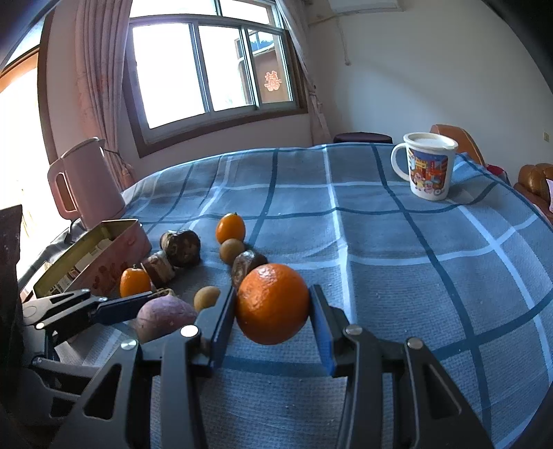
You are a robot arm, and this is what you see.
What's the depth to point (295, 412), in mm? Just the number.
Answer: 92
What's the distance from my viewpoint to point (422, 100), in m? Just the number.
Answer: 1.404
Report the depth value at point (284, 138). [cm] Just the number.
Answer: 195.2
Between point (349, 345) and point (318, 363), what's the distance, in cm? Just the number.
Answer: 6.4
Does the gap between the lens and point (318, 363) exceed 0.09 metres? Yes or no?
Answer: yes
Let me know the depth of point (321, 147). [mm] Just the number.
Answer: 401
